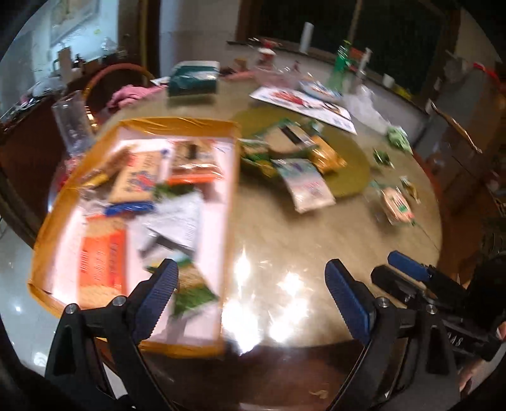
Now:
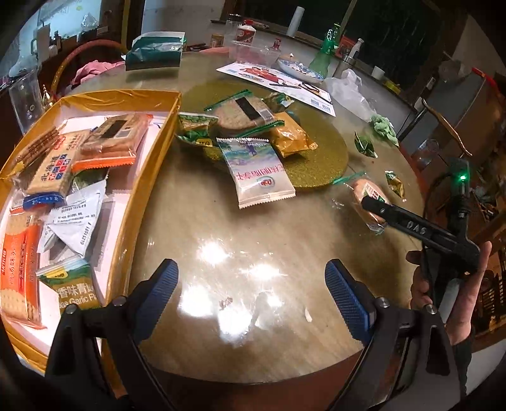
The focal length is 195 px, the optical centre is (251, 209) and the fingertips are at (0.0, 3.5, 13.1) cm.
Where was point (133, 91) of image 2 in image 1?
[194, 120]
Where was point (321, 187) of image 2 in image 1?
[351, 195]
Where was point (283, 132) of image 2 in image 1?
[320, 153]
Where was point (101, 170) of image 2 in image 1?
[190, 185]
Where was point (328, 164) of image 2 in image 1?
[355, 177]
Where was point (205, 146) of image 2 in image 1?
[265, 166]
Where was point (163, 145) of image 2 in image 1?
[236, 166]
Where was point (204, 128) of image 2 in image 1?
[262, 152]
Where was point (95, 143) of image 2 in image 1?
[182, 163]
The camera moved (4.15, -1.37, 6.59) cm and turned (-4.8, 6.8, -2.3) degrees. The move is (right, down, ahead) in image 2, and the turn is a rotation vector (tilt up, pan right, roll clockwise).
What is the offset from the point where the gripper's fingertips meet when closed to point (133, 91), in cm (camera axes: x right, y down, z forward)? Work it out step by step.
In image 1: (194, 120)
Lens distortion: too large to triangulate
Depth ~ 19.2 cm
Right of the camera ~ -15.9 cm
Down from the camera ~ -15.9 cm
Offset = (right, down, depth) - fingertips = (-15.9, -15.9, 19.2) - (0.0, 3.5, 13.1) = (-15.9, -19.4, 6.1) cm
Would closing now pinch that exact spot? no
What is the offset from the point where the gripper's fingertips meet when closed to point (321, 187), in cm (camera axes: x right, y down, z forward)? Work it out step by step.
In image 1: (351, 195)
Lens distortion: small
Corrected for the turn = (351, 195) rotated by (4.8, -6.8, 2.3) degrees = (325, 183)
Disparity in x = 325 - 321 = 4 px, too small to triangulate
Depth ~ 26.0 cm
Right of the camera ~ 9.8 cm
Down from the camera ~ -3.1 cm
Offset = (right, down, depth) - fingertips = (9.8, -3.1, 26.0) - (0.0, 3.5, 13.1) = (9.8, -6.6, 12.9) cm
Would closing now pinch that exact spot? no
